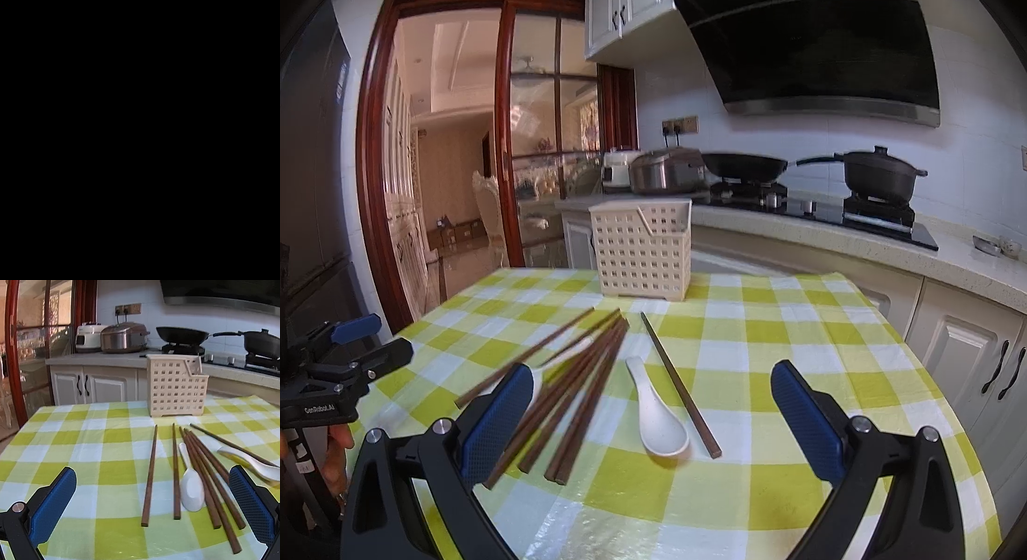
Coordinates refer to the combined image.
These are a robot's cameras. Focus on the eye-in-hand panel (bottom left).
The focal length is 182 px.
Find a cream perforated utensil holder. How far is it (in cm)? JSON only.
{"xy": [177, 386], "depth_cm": 43.1}
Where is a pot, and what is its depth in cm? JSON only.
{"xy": [264, 342], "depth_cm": 71.2}
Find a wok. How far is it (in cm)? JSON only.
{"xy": [182, 335], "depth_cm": 86.8}
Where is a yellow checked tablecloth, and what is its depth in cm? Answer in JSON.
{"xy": [92, 447], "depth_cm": 32.6}
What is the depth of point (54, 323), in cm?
124.5
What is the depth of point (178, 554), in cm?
14.8
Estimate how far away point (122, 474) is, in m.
0.264
